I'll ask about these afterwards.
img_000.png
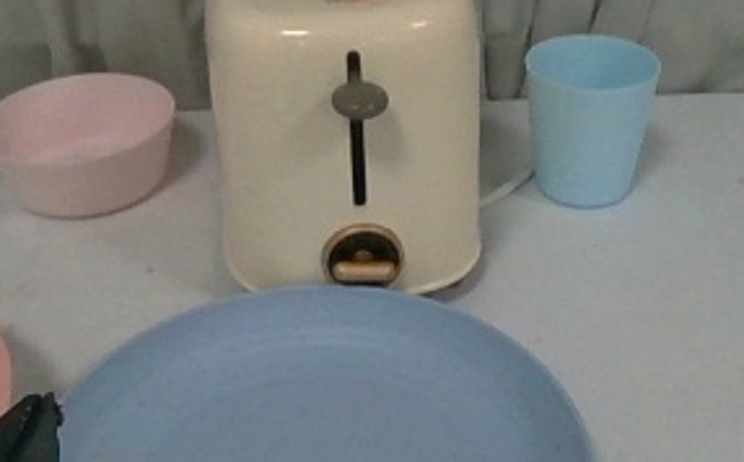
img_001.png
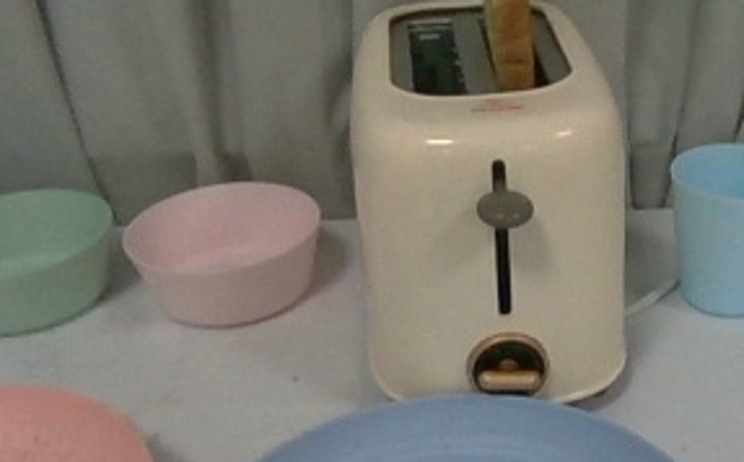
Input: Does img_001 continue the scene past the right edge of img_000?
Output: no
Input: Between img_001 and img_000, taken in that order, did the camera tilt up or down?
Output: down
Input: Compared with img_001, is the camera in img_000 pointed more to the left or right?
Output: right
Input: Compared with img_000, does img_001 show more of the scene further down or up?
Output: up
